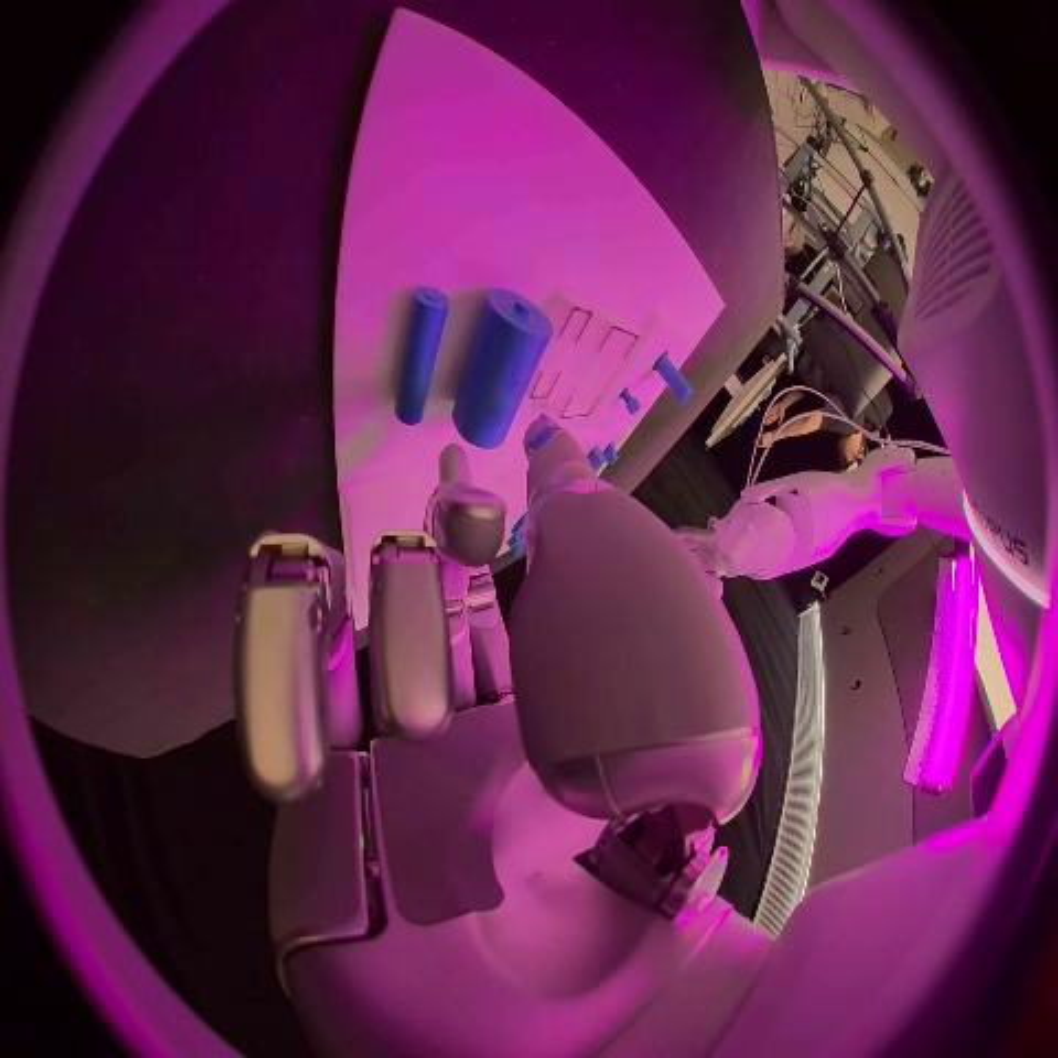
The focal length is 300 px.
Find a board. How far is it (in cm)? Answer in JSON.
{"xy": [552, 201], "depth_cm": 9.6}
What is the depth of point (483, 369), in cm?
11.8
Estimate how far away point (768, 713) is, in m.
1.425
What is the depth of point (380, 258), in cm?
7.9
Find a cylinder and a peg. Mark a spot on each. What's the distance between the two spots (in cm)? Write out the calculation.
Cylinder: pixel (501, 364), depth ≈ 11.5 cm
Peg: pixel (419, 351), depth ≈ 10.2 cm
Offset across the image ≈ 3.1 cm
Depth offset = 11.5 − 10.2 = 1.3 cm
Straight-line distance = √(offset across the image² + depth offset²) = √(3.1² + 1.3²) = 3.4 cm
